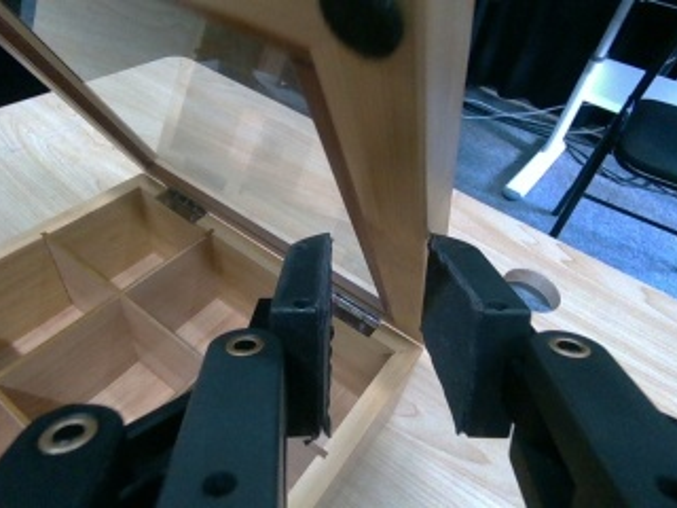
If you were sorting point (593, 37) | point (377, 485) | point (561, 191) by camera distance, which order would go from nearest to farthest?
point (377, 485)
point (561, 191)
point (593, 37)

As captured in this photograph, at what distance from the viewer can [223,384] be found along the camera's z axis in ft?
0.197

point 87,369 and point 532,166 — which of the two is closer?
point 87,369

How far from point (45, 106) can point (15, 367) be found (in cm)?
40.1

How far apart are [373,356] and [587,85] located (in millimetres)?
1658

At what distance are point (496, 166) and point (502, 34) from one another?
67.2 centimetres

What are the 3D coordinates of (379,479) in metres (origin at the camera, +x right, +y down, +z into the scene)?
(0.024, 0.133, 0.271)

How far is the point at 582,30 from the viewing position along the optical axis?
178.2 cm

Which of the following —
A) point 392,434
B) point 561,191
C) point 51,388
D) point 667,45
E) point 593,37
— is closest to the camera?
point 51,388

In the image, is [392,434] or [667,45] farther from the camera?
[667,45]

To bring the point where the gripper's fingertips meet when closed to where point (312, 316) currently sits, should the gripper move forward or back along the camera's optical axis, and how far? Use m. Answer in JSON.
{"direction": "back", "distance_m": 0.041}

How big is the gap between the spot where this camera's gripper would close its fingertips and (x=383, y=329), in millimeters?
150

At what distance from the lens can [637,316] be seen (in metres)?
0.394

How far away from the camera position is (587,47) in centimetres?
180.5

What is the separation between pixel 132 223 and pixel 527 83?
208.8 centimetres

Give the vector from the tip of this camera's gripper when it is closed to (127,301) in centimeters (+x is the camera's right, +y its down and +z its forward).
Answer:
(-12.1, 1.9, 13.4)

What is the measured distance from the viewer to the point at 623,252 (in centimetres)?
143.9

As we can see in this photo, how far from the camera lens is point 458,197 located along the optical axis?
484 millimetres

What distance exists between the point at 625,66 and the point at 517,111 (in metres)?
0.537

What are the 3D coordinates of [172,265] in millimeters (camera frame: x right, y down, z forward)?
(-100, 7, 276)

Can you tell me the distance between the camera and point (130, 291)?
0.843ft

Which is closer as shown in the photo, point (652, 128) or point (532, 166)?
point (652, 128)

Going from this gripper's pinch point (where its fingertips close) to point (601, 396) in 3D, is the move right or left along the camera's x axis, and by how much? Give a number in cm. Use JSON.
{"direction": "right", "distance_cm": 2.6}

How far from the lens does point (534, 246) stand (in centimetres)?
44.3

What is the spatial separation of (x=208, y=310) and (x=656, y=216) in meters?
1.765

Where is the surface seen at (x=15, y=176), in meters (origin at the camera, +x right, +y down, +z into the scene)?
(-0.296, -0.071, 0.415)

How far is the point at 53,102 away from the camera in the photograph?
1.677 feet
